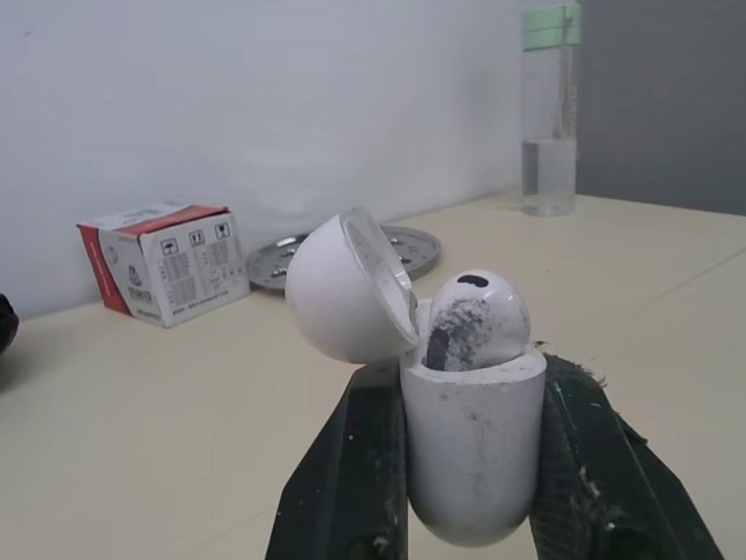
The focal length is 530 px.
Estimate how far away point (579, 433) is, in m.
0.066
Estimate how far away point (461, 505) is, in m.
0.073
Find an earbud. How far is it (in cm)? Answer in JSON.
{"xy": [477, 321], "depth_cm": 7.4}
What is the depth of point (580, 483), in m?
0.061
